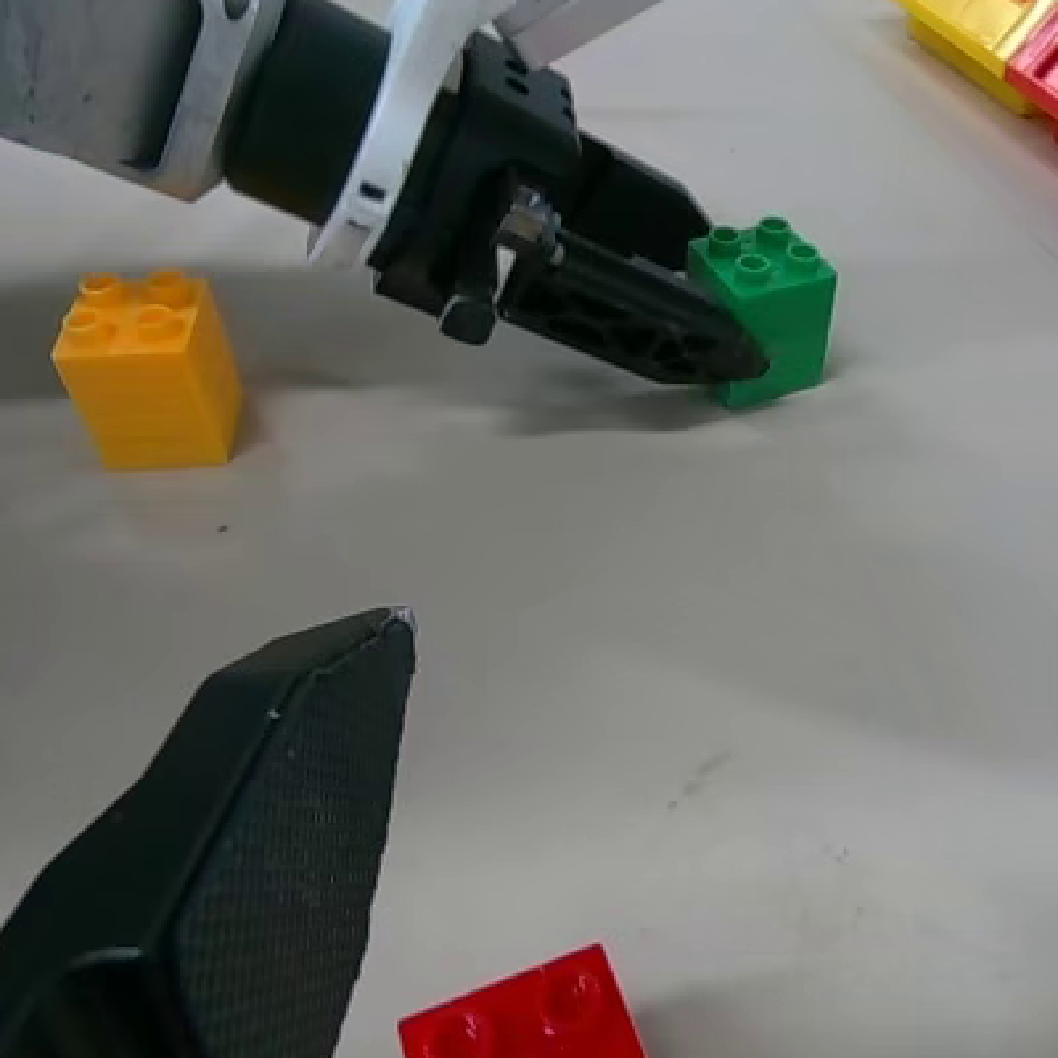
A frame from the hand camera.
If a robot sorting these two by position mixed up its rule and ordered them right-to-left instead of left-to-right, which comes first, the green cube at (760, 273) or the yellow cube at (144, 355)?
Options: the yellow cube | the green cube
the green cube
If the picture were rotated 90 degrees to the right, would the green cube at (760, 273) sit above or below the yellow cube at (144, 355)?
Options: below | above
below
